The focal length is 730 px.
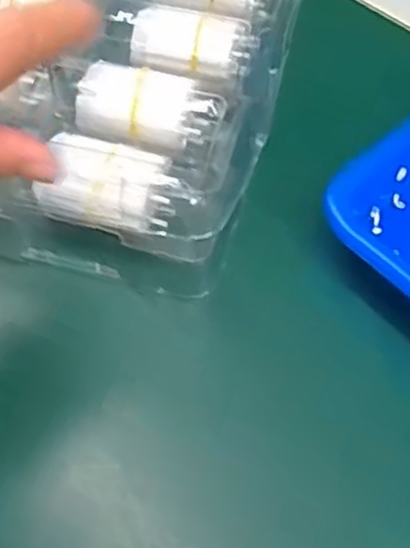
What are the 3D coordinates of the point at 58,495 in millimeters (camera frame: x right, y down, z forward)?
(-94, 142, 482)

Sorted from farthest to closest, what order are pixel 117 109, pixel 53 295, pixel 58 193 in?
1. pixel 53 295
2. pixel 117 109
3. pixel 58 193

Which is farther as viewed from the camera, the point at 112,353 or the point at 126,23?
the point at 112,353

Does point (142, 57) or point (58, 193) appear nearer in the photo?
point (58, 193)

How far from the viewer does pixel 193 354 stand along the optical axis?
503mm

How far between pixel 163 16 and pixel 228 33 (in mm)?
36

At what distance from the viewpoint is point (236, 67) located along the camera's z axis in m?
0.388

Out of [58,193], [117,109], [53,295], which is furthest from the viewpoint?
[53,295]

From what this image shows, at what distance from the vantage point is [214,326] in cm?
50.3

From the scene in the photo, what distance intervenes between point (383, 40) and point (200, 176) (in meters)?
0.177

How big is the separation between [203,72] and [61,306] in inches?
7.15

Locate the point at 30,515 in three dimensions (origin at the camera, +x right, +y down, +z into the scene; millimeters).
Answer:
(-111, 152, 474)

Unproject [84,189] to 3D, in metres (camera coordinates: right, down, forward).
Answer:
(-0.055, -0.039, 0.332)

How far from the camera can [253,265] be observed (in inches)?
19.51

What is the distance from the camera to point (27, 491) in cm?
47.4

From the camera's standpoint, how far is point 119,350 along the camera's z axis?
0.494m

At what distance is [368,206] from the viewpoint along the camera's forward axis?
363mm

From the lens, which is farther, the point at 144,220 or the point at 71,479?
the point at 71,479

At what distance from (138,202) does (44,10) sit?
0.129 meters

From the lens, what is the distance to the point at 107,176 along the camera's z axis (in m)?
0.331

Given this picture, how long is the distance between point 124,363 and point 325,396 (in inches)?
5.23

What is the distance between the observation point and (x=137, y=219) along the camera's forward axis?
33.6 centimetres

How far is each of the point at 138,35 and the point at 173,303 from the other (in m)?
0.186
